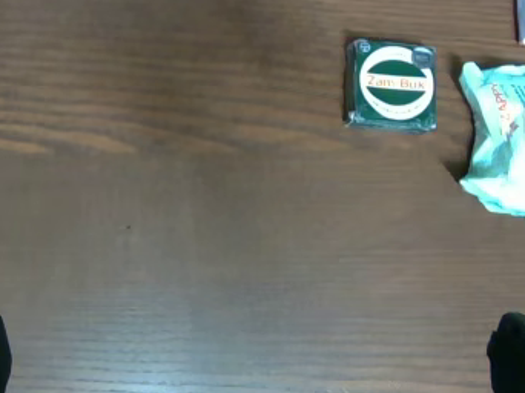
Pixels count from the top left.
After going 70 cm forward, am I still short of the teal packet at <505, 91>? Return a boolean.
False

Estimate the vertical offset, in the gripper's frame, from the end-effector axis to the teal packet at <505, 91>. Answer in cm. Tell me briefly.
Go 3.9 cm down.

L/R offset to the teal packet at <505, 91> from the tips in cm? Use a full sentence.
The horizontal offset in the image from the tool tip to the teal packet at <505, 91> is 19.4 cm to the right.

